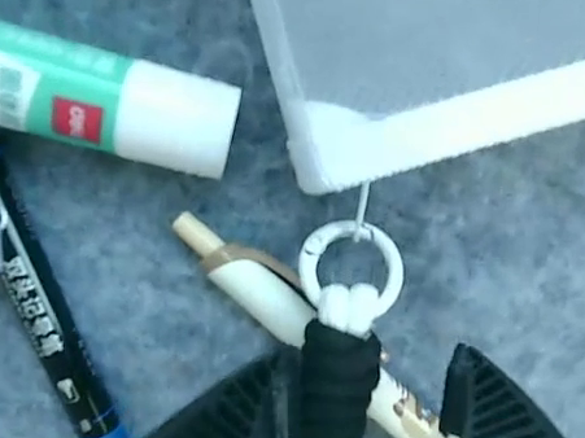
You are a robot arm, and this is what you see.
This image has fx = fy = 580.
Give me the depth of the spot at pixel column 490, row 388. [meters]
0.108
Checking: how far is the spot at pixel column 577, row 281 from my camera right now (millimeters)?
132
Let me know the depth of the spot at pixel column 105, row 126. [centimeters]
11.6
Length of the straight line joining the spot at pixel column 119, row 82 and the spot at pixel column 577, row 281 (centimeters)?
10.8
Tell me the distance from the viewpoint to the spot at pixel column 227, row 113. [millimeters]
118
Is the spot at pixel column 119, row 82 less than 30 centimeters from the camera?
yes
